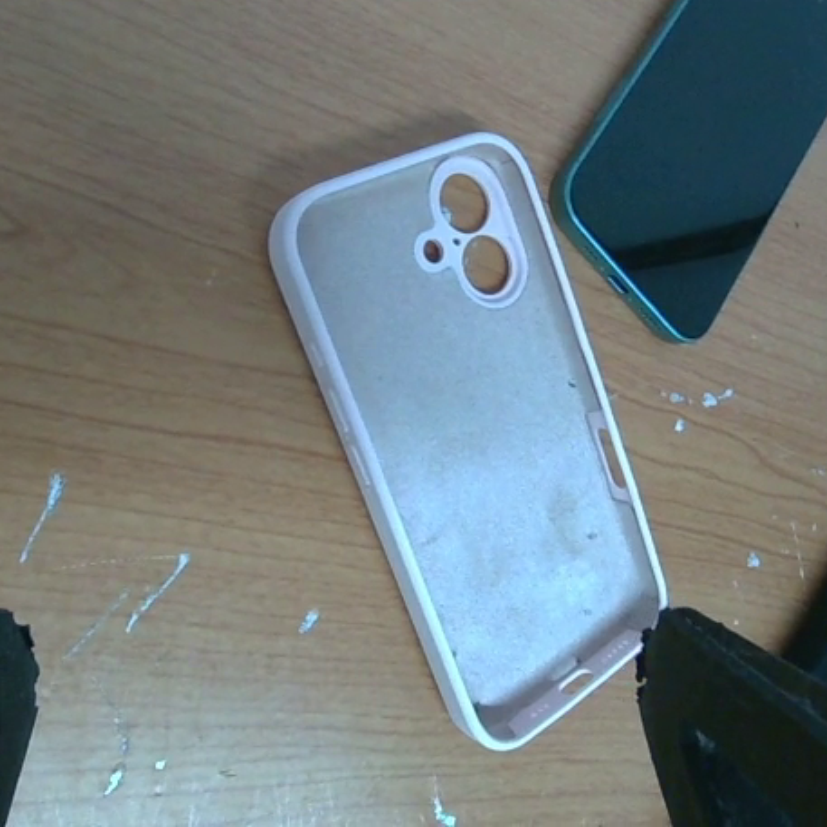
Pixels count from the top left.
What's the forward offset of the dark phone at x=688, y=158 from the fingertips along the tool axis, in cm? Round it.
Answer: Still 16cm.
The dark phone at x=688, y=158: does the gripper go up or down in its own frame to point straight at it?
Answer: Move the gripper up.
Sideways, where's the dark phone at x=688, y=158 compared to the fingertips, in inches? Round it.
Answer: Probably 4in to the right.
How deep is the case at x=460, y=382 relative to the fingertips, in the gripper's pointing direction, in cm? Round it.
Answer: The case at x=460, y=382 is 10cm ahead.
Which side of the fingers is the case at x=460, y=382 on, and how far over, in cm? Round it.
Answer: It's 3cm to the right.
